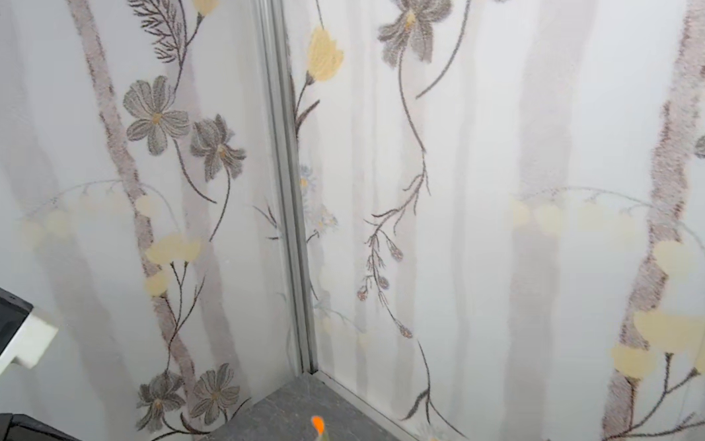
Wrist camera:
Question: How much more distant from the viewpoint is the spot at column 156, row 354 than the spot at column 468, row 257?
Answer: 10.5 centimetres

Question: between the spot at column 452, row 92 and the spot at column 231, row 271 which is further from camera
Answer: The spot at column 231, row 271

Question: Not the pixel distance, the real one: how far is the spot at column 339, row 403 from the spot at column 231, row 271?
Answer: 30.6 centimetres

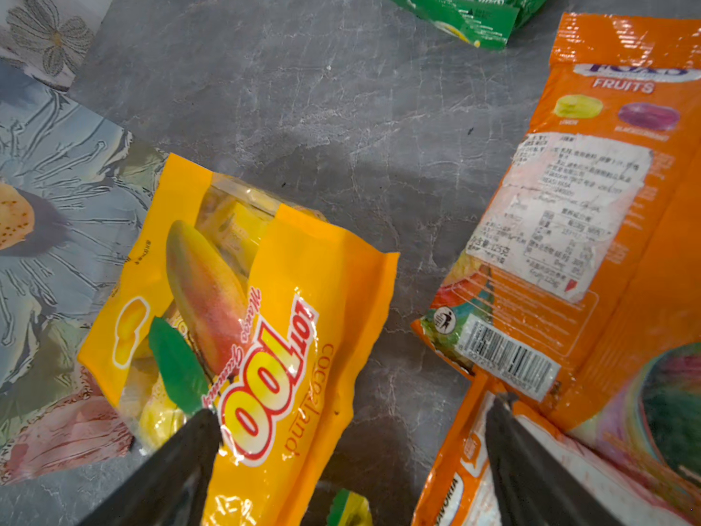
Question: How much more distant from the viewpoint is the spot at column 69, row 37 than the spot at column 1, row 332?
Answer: 32.8 centimetres

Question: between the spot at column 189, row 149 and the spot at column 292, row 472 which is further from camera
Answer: The spot at column 189, row 149

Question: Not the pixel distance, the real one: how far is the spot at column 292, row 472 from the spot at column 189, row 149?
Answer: 28.2 centimetres

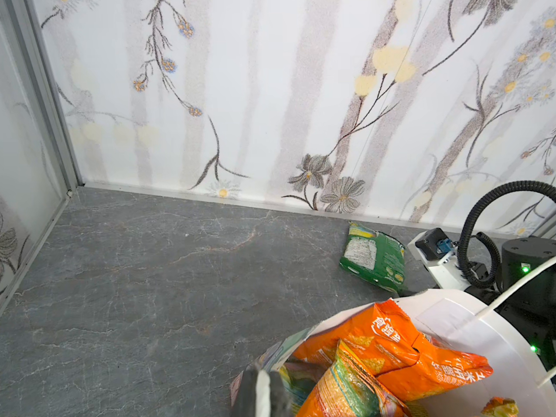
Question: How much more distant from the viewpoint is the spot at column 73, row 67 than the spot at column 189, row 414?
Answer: 10.9 centimetres

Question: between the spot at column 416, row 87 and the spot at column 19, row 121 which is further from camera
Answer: The spot at column 416, row 87

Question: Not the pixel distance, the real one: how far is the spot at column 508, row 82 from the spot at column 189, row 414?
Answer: 75.3 centimetres

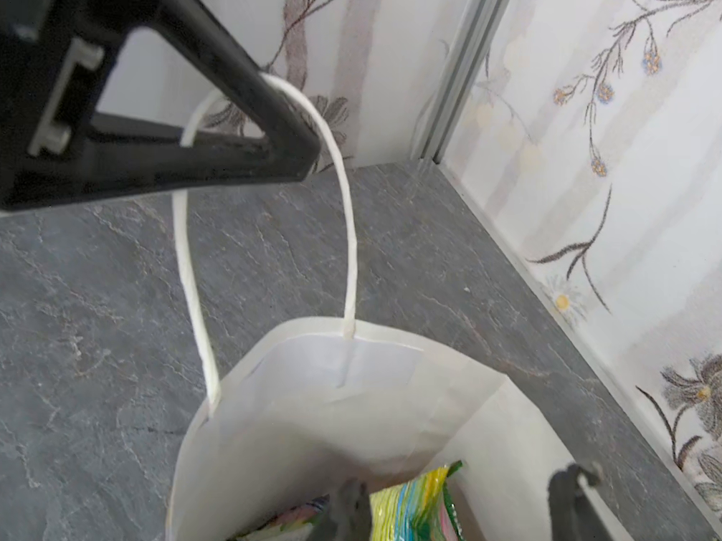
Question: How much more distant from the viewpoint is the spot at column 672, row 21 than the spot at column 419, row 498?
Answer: 17.1 centimetres

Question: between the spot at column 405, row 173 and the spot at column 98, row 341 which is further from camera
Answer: The spot at column 405, row 173

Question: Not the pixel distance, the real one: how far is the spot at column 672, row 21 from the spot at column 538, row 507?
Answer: 46.5 centimetres

